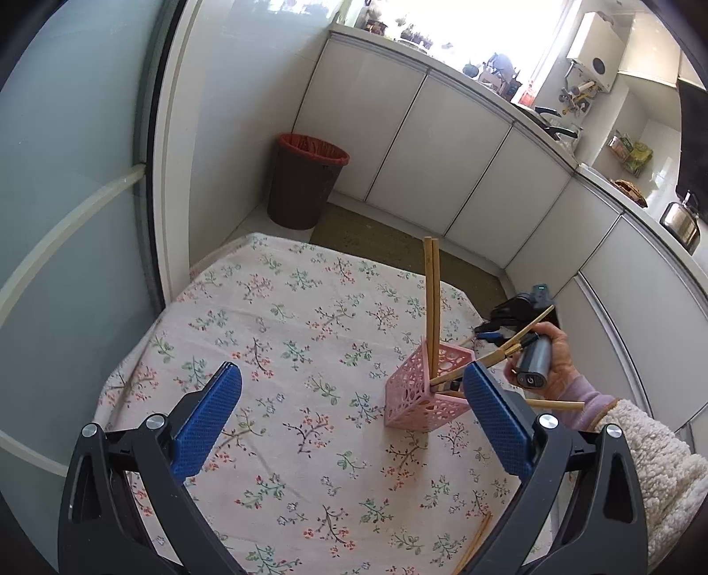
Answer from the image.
How far into the scene is point (435,388), counting from the camera (cm)? Answer in JSON.
=> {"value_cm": 24.5}
How much further away from here is point (269,205) than point (431,385) (cm)? Answer in JSON.
=> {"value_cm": 70.6}
Could you check if point (371,185) is closer to the camera than 270 cm? Answer in JSON.
=> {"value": true}
